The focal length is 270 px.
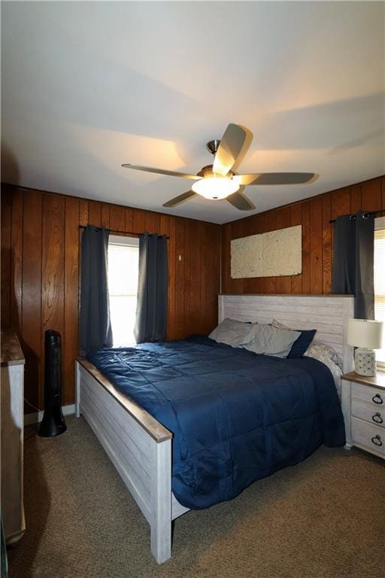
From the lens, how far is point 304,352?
109 inches

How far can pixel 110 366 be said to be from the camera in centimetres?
243

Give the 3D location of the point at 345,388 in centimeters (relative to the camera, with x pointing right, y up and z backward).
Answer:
(138, -90, -245)

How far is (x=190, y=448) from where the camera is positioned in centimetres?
153

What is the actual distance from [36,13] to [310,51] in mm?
1183

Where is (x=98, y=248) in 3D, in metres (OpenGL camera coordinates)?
(-1.14, 0.49, -3.30)

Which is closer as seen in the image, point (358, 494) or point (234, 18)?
point (234, 18)

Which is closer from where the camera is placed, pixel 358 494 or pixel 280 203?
pixel 358 494

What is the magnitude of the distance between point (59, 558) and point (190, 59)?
2.61 m

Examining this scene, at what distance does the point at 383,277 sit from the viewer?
2650mm

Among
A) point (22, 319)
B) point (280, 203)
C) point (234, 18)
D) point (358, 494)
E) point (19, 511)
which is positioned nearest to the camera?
point (234, 18)

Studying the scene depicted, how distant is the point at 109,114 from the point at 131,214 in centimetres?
194

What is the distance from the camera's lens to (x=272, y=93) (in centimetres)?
151

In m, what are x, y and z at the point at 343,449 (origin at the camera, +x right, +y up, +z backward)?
(1.33, -1.42, -2.40)

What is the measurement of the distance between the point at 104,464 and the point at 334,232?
3153 mm

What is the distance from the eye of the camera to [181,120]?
5.70 ft

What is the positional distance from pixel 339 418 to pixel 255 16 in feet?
9.10

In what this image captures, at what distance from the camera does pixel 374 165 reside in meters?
2.41

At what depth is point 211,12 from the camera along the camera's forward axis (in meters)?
1.08

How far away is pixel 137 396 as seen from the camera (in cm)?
182

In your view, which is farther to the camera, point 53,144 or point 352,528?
point 53,144

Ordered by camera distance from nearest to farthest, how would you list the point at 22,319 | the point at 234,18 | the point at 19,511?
the point at 234,18 < the point at 19,511 < the point at 22,319

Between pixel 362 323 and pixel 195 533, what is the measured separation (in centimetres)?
201
